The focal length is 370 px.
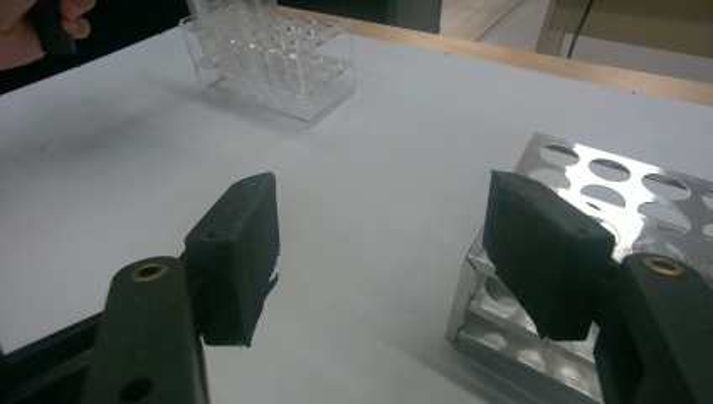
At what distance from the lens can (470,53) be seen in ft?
1.61

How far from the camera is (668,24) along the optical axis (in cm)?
115.7

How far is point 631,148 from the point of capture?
1.000 feet

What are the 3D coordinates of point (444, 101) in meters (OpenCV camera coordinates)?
(0.090, -0.102, 0.372)

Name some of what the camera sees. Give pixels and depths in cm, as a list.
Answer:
- metal rack [607,192]: 17.1 cm

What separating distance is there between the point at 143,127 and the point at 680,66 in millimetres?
2156

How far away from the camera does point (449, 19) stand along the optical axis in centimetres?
240.6

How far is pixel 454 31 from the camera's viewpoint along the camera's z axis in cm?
224.9

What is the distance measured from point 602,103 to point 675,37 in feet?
3.96

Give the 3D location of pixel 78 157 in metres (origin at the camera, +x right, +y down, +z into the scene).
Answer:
(-0.252, -0.040, 0.329)

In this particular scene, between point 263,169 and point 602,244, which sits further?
point 263,169

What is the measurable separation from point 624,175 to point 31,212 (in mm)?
398

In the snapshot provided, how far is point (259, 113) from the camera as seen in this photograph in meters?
0.37

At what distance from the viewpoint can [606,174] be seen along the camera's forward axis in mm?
184

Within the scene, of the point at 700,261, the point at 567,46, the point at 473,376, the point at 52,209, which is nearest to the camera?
the point at 700,261

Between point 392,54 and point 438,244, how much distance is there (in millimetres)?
300

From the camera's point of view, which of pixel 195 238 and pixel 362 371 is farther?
pixel 362 371

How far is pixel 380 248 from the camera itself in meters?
0.24
